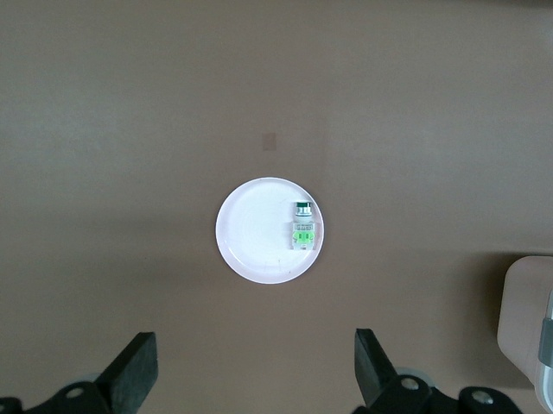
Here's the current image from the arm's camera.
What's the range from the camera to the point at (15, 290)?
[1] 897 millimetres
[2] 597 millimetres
[2]

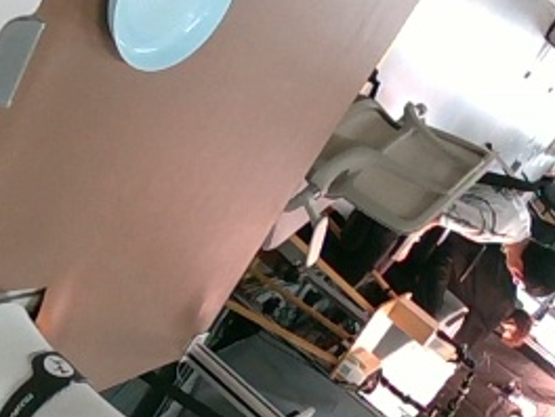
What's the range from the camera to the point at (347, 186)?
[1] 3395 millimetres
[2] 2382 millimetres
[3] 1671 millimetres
[2]

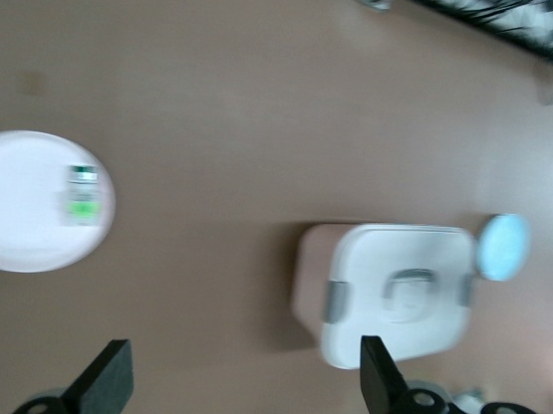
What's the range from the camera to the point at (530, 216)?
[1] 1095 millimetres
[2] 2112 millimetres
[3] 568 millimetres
[1]

